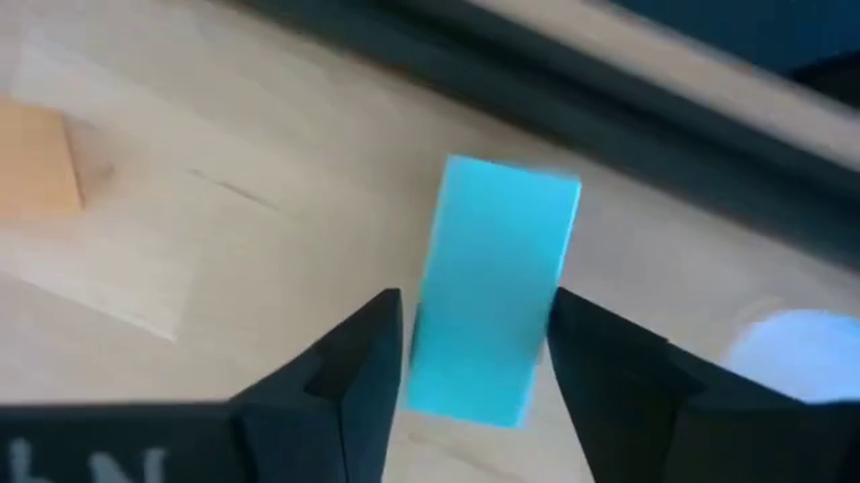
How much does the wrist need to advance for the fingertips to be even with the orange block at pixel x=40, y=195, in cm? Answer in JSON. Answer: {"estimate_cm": 3.2}
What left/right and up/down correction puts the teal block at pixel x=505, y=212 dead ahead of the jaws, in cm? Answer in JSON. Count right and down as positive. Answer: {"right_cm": 0.7, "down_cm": -2.8}
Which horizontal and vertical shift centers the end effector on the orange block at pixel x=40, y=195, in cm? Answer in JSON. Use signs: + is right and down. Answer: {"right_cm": -13.0, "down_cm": -2.2}
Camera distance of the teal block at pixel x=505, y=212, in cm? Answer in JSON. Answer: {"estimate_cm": 9.5}
